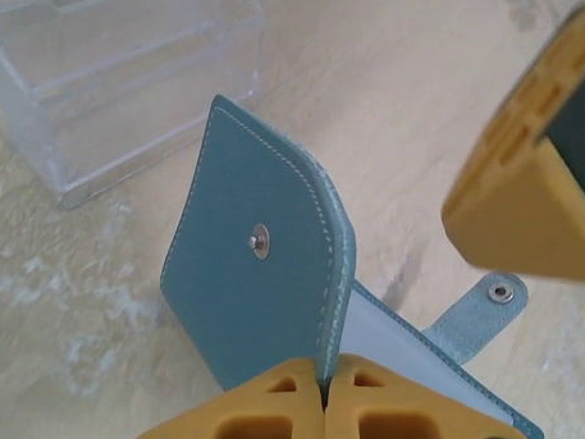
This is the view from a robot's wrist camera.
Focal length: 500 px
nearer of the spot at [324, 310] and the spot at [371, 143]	the spot at [324, 310]
